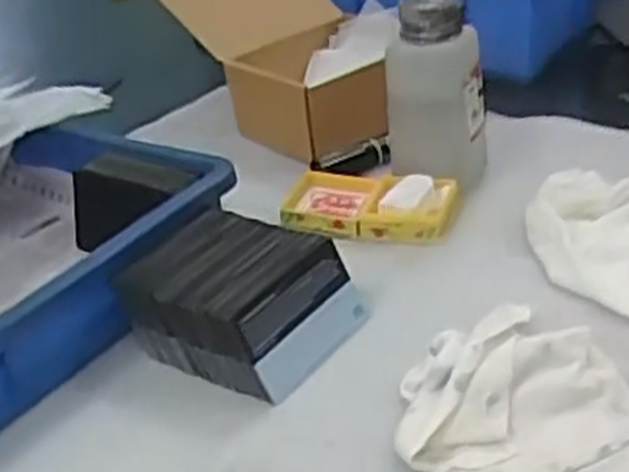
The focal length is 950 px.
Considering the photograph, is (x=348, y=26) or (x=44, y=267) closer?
(x=44, y=267)

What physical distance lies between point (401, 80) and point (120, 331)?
0.782ft

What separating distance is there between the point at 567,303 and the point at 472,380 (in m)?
0.10

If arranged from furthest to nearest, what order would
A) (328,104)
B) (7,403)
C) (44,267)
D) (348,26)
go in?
(348,26) → (328,104) → (44,267) → (7,403)

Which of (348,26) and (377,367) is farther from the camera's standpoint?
(348,26)

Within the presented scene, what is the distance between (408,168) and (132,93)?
1.198ft

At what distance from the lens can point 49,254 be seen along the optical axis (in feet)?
2.07

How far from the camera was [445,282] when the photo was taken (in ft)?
1.85

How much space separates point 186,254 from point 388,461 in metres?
0.16

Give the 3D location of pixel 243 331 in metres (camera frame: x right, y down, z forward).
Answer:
(-0.035, 0.048, 0.473)

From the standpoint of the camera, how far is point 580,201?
1.916 ft

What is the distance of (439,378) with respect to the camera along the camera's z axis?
45.2 centimetres

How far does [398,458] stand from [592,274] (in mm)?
173

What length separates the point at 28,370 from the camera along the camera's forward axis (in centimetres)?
49.9

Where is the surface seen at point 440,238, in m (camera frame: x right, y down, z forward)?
(0.078, 0.002, 0.585)

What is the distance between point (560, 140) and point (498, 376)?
29.0cm

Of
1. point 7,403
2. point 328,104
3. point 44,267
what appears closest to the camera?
point 7,403

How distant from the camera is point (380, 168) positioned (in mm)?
687

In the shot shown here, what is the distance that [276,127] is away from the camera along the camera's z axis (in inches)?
28.65

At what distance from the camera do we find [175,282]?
0.50 m

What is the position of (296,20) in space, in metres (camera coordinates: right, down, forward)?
(-0.014, -0.175, 0.807)

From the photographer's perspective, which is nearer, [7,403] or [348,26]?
[7,403]

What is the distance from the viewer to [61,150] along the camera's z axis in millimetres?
667
